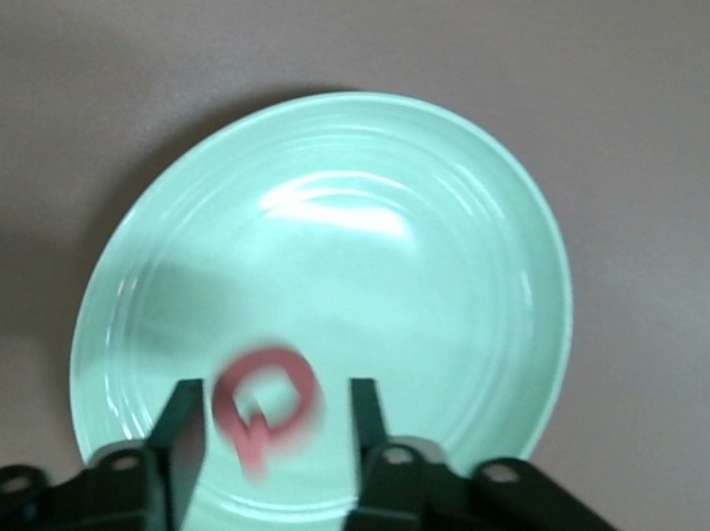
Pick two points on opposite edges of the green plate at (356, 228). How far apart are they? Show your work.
True size ≈ 19.1 cm
Edges: (78, 437), (546, 207)
Apparent size = √((546 - 78)² + (437 - 207)²) = 521 px
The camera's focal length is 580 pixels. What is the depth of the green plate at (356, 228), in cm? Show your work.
Depth = focal length × true size / apparent size = 580 × 19.1 / 521 = 21.3 cm
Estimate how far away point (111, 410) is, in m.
0.201
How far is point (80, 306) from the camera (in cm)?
18.5
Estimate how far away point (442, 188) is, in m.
0.231
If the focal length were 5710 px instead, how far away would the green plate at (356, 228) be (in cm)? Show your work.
Depth = focal length × true size / apparent size = 5710 × 19.1 / 521 = 209.3 cm
